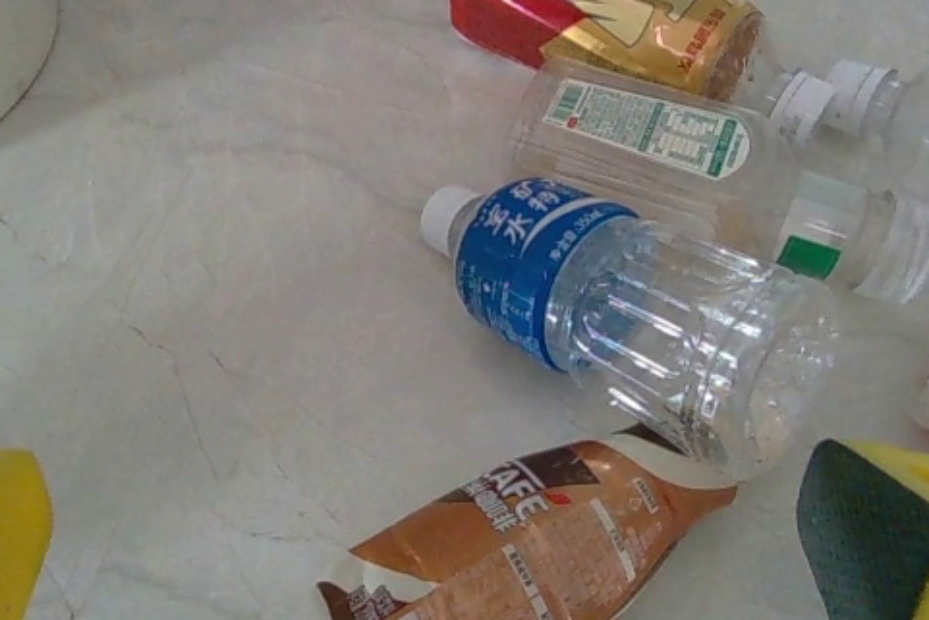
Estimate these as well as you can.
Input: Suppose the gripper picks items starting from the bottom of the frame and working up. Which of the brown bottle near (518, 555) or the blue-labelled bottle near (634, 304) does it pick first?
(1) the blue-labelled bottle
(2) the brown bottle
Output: 2
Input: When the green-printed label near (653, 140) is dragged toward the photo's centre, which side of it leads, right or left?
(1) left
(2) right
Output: 1
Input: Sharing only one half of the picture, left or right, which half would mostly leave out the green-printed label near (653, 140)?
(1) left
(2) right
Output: 1
